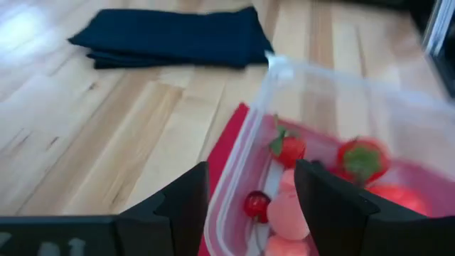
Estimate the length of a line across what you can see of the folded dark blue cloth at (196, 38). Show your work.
Physical size ≈ 25.6 cm
Edge pixels: (69, 41), (266, 37)
Size in pixels = √((266 - 69)² + (41 - 37)²) = 197 px
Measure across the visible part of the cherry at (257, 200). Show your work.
Physical size ≈ 2.1 cm
Edge pixels: (254, 219), (259, 190)
Size in pixels = √((259 - 254)² + (219 - 190)²) = 29 px
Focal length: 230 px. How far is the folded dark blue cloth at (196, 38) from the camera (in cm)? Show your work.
Distance from the camera = focal length × physical size / size in pixels = 230 × 25.6 / 197 = 29.9 cm
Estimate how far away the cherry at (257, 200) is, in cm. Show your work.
Distance from the camera = focal length × physical size / size in pixels = 230 × 2.1 / 29 = 16.7 cm
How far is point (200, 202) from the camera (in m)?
0.084
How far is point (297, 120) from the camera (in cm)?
24.6
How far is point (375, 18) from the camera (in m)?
0.386
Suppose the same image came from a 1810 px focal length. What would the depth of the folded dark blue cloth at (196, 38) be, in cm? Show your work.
Distance from the camera = focal length × physical size / size in pixels = 1810 × 25.6 / 197 = 235.2 cm
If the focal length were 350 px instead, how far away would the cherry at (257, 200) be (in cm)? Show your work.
Distance from the camera = focal length × physical size / size in pixels = 350 × 2.1 / 29 = 25.3 cm
